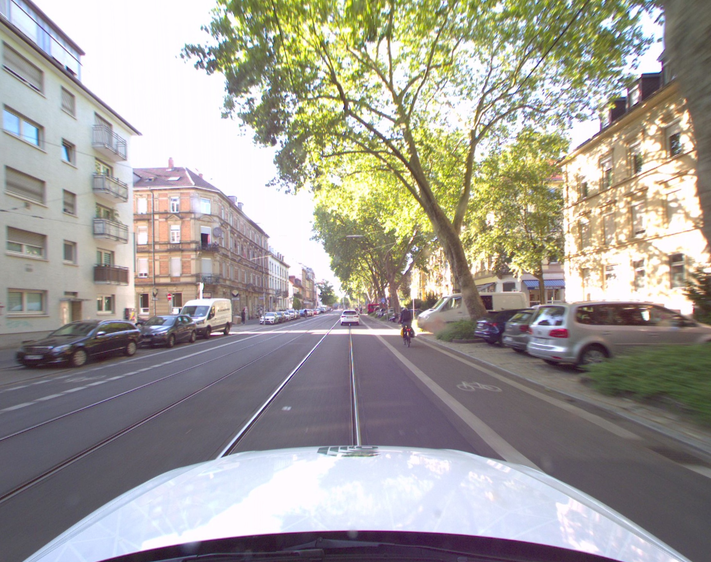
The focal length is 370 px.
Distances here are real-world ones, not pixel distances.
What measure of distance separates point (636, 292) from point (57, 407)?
89.6ft

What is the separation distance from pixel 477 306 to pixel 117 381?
570 inches

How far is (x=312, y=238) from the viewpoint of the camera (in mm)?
43394

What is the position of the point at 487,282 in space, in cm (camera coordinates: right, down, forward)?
(1599, 33, 4595)

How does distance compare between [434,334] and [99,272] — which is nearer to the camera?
[434,334]

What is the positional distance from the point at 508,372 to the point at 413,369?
7.59 feet

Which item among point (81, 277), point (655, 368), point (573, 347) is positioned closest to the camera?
point (655, 368)

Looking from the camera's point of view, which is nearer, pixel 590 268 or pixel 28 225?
pixel 28 225

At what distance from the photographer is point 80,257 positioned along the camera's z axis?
20622 millimetres

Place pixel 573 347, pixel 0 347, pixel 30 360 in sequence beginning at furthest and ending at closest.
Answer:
1. pixel 0 347
2. pixel 30 360
3. pixel 573 347

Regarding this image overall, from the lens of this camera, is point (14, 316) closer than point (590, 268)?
Yes

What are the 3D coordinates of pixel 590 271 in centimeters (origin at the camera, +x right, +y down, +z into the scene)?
(1684, -58, 2744)

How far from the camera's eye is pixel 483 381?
26.6ft

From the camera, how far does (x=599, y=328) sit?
8480mm

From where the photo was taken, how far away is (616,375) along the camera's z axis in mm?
6397

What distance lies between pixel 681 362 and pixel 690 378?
397 mm

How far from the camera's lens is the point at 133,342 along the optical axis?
47.8ft

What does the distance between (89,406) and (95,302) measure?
1907 centimetres

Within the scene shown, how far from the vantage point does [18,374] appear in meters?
10.0

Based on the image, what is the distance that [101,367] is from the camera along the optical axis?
11590 millimetres

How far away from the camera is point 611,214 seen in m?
25.0

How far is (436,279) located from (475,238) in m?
41.8

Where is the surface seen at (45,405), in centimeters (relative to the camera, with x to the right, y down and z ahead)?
(-551, 217, 626)
